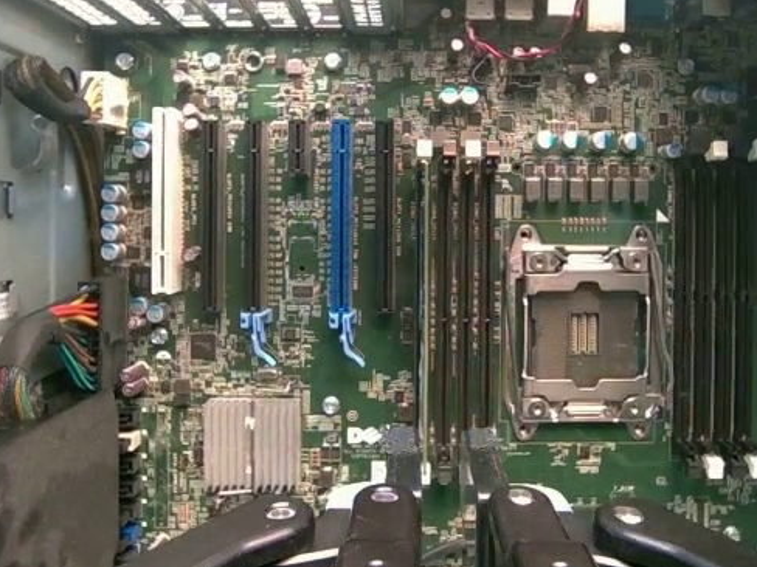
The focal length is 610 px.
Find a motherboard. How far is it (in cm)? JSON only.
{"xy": [418, 233], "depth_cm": 29.5}
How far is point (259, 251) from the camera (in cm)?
28.7
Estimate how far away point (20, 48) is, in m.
0.245
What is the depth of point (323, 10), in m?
0.264
